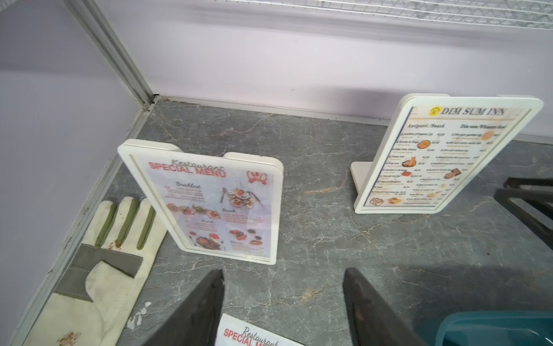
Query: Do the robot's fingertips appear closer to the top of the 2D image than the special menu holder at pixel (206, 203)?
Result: No.
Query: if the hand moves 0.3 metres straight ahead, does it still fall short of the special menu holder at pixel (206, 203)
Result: No
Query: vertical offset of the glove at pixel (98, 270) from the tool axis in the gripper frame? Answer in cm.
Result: The up/down move of the end effector in its own frame that lines it up with the glove at pixel (98, 270) is 19.7 centimetres down.
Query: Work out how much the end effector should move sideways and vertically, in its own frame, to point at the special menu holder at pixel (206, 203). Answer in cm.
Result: The gripper should go 8.9 centimetres left and 5.3 centimetres down.
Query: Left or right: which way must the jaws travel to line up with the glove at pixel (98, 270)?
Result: That's left.
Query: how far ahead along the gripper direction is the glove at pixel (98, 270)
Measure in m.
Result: 0.157 metres or so.
